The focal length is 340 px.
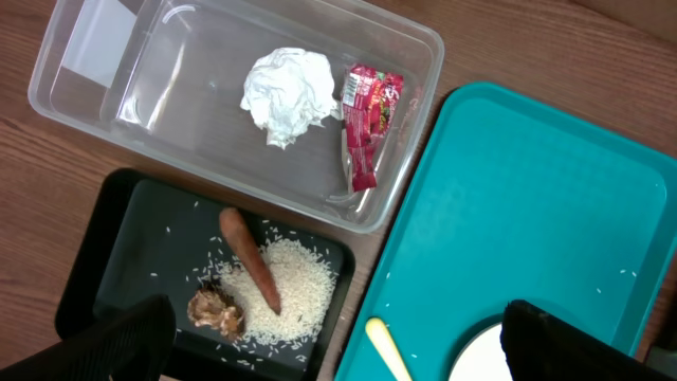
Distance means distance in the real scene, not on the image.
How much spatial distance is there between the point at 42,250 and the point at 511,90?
0.564 meters

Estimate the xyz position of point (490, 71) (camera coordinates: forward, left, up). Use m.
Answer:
(0.400, -0.176, 0.141)

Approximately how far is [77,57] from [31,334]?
12.09 inches

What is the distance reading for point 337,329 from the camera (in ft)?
1.270

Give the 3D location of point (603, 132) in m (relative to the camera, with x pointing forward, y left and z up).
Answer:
(0.390, -0.302, 0.068)

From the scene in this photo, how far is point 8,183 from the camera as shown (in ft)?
1.249

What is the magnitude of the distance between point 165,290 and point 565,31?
553 mm

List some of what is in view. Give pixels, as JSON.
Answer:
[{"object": "clear tub", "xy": [139, 106]}]

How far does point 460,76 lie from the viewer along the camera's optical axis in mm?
399

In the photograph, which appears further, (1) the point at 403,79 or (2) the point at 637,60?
(2) the point at 637,60

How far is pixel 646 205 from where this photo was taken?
15.78 inches

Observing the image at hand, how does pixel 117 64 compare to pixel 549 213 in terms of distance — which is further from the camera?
pixel 549 213

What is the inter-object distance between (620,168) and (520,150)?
122 millimetres

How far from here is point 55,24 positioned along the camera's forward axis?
28.4 centimetres

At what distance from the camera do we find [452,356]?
1.280 ft

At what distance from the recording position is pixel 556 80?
0.403 m

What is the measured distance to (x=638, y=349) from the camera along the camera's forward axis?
39.7cm
